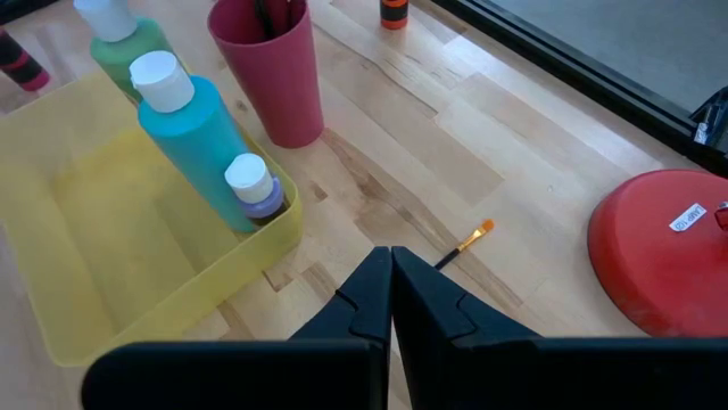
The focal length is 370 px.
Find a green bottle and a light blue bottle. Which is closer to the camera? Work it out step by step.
Green bottle: pixel (130, 35), depth ≈ 24.6 cm
Light blue bottle: pixel (185, 120), depth ≈ 21.0 cm
Depths: 21.0 < 24.6
Answer: light blue bottle
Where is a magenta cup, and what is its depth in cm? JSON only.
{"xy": [271, 64], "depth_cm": 26.9}
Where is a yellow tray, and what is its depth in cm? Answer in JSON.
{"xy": [132, 256], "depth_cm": 32.5}
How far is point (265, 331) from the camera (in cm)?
28.6
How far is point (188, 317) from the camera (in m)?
0.276
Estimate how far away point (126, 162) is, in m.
0.378
